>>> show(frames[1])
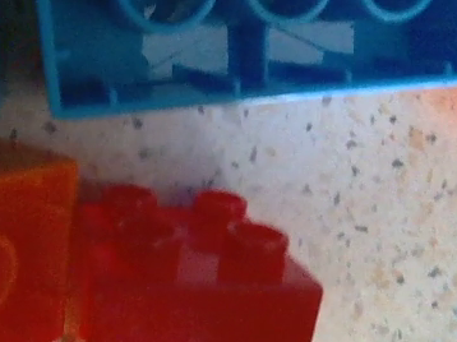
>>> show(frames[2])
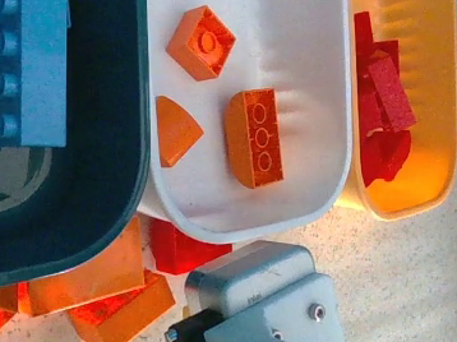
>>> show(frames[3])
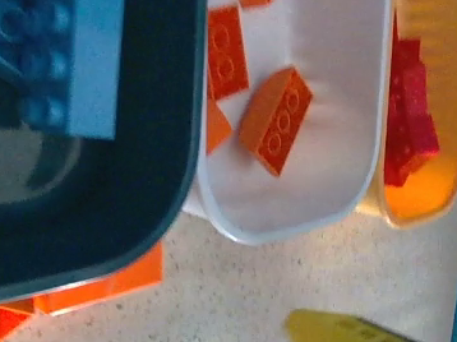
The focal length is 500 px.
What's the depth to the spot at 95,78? 0.171 metres.
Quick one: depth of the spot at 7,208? 0.202 metres.
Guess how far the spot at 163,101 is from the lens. 0.204 metres.
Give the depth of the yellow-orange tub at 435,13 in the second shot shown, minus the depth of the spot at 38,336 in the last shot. 0.222 metres.
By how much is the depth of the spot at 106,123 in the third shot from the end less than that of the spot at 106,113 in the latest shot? 0.092 metres.
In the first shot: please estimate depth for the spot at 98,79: 0.073 metres.
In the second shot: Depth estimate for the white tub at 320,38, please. 0.338 metres.
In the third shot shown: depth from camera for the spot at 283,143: 0.325 metres.
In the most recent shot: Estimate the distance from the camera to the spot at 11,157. 0.203 metres.
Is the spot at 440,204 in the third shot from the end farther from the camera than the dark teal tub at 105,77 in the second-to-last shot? No.
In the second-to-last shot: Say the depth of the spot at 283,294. 0.156 metres.
